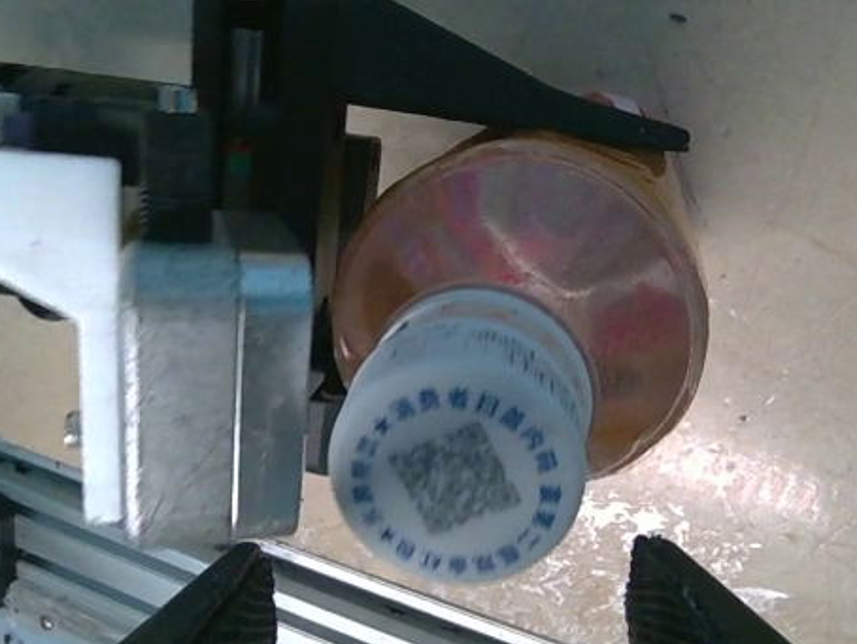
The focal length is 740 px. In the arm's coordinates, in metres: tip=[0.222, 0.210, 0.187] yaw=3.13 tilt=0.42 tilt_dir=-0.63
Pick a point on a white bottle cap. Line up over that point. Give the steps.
White bottle cap: pixel (455, 450)
Going straight down, the gripper lands at: (453, 580)
Offset right in the image ≈ 0.004 m
Offset up in the image ≈ 0.021 m
Image right, in the arm's axes = (cos(yaw), sin(yaw)) = (cos(3.13), sin(3.13)) = (-1.000, 0.012)
Image up, in the arm's axes = (-sin(yaw), cos(yaw)) = (-0.012, -1.000)
Move = offset right × image right + offset up × image up = 0.004 × (-1.000, 0.012) + 0.021 × (-0.012, -1.000) = (-0.004, -0.021) m
Target = tip + move = (0.222, 0.210) + (-0.004, -0.021) = (0.218, 0.189) m
Distance to move = √((-0.004)² + (-0.021)²) = 0.021 m
Lined up to begin with (within 0.02 m)? 0.021 ≥ 0.02, so no
